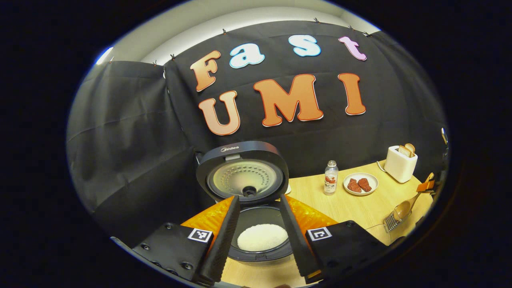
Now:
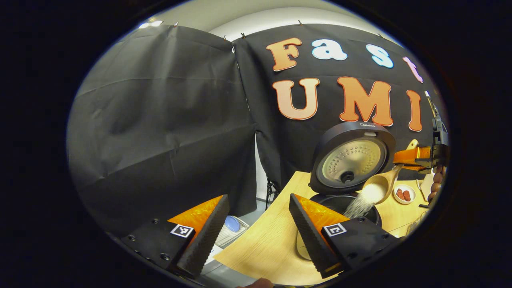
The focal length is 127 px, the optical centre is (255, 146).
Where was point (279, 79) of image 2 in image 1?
[202, 99]
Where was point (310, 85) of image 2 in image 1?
[229, 99]
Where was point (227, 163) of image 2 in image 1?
[174, 188]
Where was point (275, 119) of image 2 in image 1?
[209, 137]
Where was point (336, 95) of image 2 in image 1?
[256, 101]
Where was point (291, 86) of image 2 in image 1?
[213, 104]
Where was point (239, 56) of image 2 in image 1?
[169, 80]
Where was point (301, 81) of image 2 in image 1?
[221, 97]
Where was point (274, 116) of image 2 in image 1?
[207, 134]
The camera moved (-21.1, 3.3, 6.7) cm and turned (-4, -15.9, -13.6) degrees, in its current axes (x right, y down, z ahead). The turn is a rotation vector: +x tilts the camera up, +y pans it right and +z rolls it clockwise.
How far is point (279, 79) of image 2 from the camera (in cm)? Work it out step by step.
Match in image 1: (202, 99)
Lens distortion: too large to triangulate
Depth ≈ 77.2 cm
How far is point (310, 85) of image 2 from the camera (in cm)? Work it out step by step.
Match in image 1: (229, 99)
Lens distortion: too large to triangulate
Depth ≈ 65.5 cm
